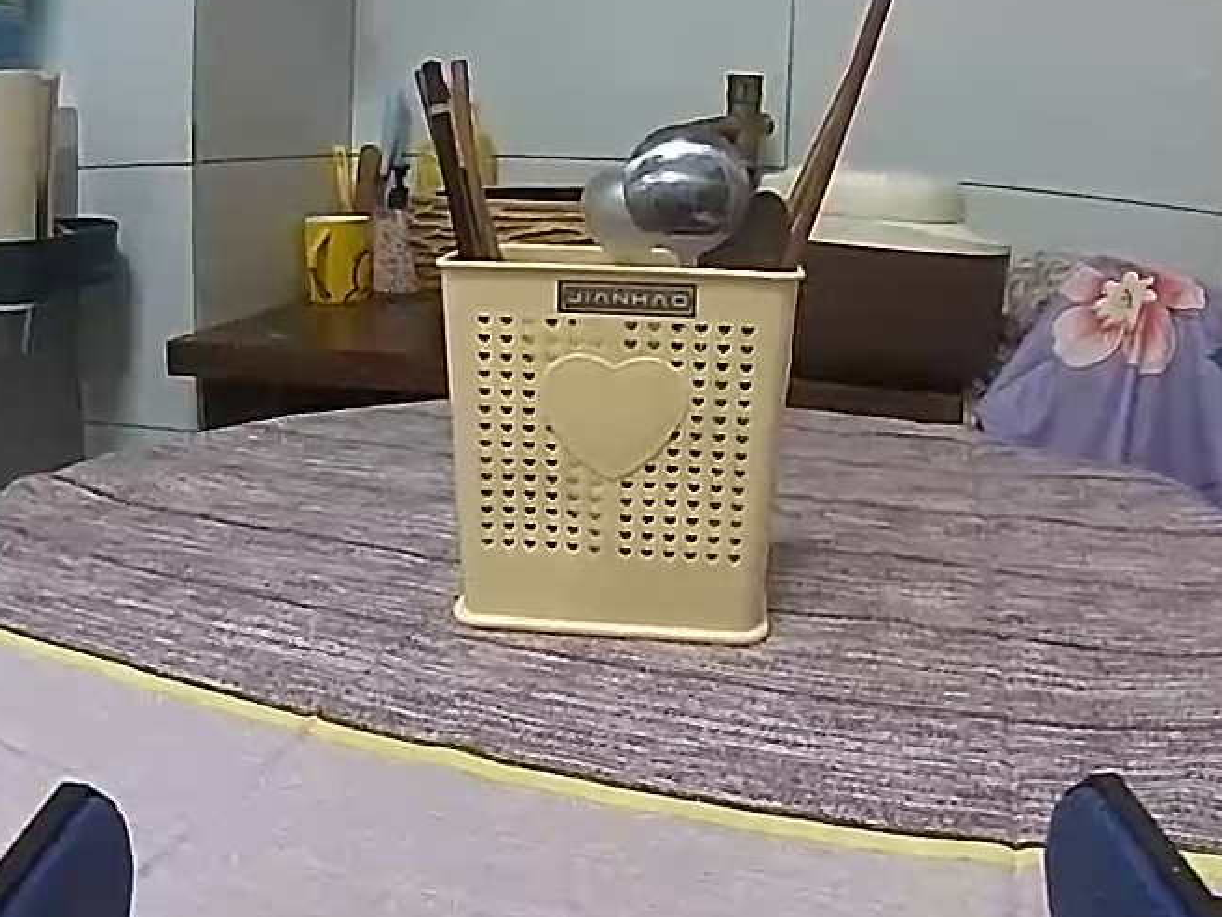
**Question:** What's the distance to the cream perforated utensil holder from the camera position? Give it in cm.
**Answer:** approx. 45.2 cm

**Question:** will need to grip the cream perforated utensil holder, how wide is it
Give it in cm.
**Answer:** approx. 13.0 cm

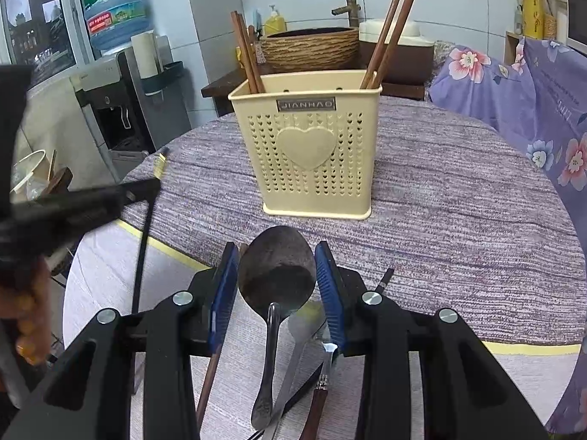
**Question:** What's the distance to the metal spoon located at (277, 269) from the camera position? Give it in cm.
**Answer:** approx. 10.8 cm

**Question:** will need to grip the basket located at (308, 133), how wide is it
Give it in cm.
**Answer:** approx. 13.2 cm

